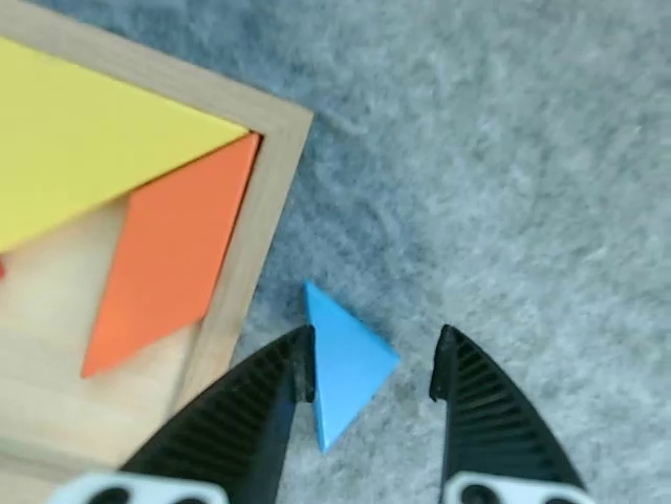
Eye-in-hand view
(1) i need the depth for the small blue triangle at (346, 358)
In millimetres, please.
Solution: 131 millimetres
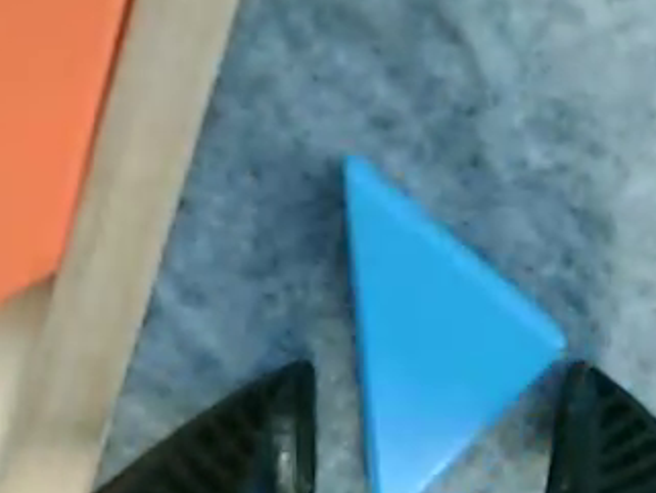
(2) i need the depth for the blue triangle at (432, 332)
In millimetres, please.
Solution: 110 millimetres
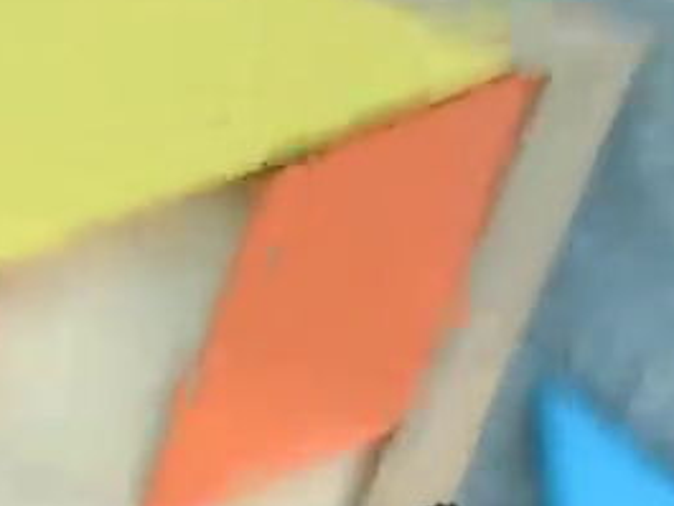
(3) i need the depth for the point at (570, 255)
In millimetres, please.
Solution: 149 millimetres
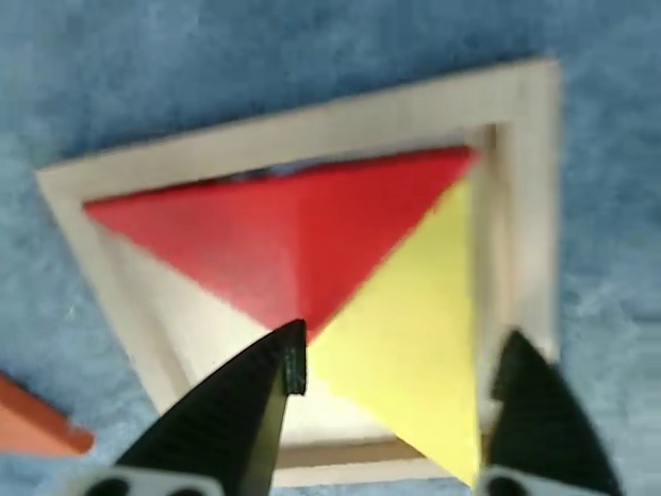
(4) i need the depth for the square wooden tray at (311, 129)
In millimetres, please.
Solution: 102 millimetres
